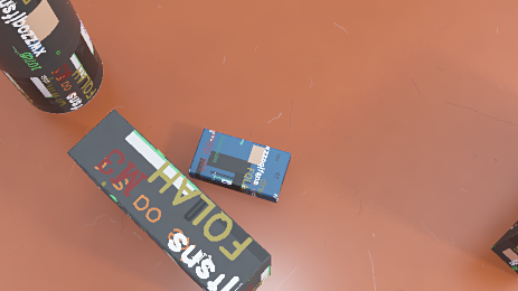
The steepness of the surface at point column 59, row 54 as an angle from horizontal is 90 deg.
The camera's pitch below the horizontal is 70 deg.
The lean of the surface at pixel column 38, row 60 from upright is 0 deg.
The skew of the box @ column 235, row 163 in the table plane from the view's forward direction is 71 deg.
